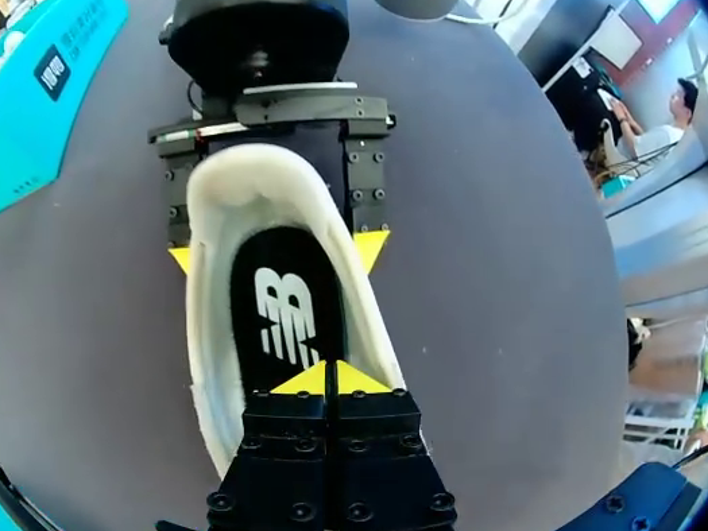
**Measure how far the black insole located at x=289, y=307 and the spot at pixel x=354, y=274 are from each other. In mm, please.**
A straight line from the black insole located at x=289, y=307 to the spot at pixel x=354, y=274 would be 53 mm long.

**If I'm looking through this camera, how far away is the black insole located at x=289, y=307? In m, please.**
The camera is separated from the black insole located at x=289, y=307 by 0.139 m.

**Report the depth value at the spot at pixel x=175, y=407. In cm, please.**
The spot at pixel x=175, y=407 is at a depth of 15.2 cm.

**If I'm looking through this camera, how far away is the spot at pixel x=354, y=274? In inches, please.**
Relative to the camera, the spot at pixel x=354, y=274 sits at a depth of 4.0 in.

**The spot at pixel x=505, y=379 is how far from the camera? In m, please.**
In camera coordinates, the spot at pixel x=505, y=379 has a depth of 0.202 m.

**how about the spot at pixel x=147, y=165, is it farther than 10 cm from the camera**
yes

